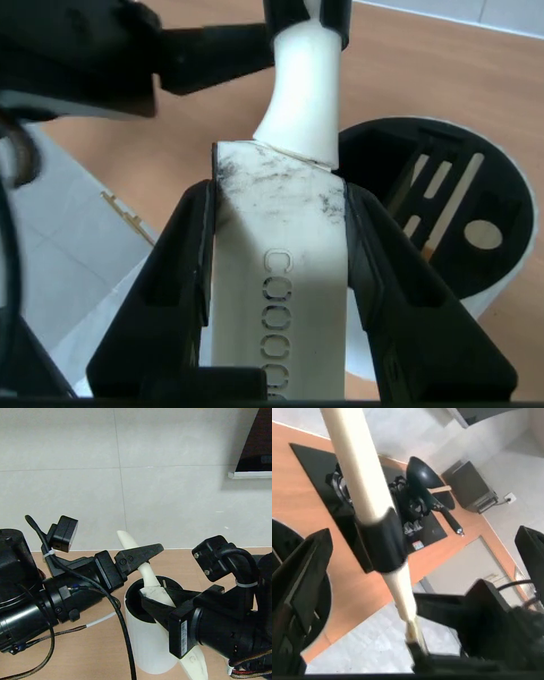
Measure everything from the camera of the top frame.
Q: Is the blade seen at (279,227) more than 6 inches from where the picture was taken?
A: No.
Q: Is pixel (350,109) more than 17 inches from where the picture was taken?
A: Yes.
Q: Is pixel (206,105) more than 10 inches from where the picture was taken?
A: Yes.
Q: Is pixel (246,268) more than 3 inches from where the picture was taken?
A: Yes.
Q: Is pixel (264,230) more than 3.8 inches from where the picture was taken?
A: Yes.
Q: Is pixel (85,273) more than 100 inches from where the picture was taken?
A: No.
